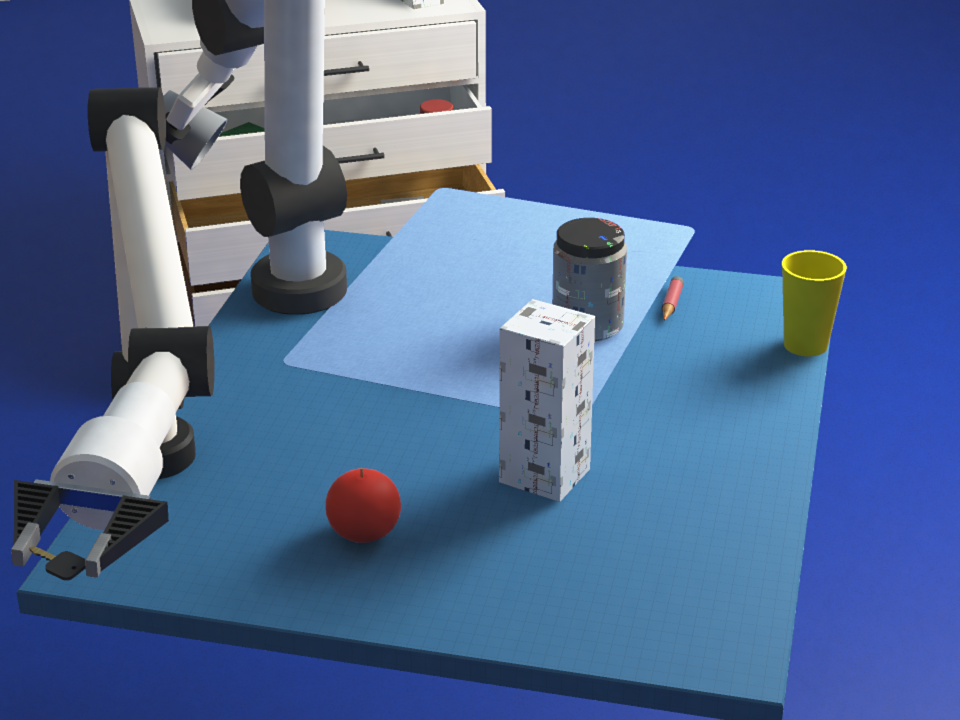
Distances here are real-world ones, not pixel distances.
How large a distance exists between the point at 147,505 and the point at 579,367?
557mm

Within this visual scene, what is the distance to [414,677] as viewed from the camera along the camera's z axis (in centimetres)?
272.3

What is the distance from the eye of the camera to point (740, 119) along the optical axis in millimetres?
4516

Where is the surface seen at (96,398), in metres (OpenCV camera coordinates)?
(-0.725, 0.073, 3.404)

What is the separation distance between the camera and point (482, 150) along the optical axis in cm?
334.4

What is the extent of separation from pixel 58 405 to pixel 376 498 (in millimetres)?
1760

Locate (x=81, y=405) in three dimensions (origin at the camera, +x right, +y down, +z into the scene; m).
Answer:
(-0.749, 0.086, 3.383)

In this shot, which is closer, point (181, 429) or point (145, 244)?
point (145, 244)

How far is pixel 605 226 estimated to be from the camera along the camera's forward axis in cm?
211.8

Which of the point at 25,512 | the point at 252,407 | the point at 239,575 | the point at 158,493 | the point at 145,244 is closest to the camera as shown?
the point at 25,512

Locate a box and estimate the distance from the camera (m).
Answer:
(545, 399), 1.806 m

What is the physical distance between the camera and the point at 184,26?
3272mm

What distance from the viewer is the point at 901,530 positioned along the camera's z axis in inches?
119.55

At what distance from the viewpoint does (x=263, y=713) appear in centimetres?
265.6

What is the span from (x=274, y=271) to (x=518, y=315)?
0.491 metres

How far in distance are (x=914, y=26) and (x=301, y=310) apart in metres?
3.337

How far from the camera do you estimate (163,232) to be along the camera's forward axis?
1.662m

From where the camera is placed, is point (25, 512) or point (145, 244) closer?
point (25, 512)

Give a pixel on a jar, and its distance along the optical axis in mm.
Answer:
(591,272), 2085 mm
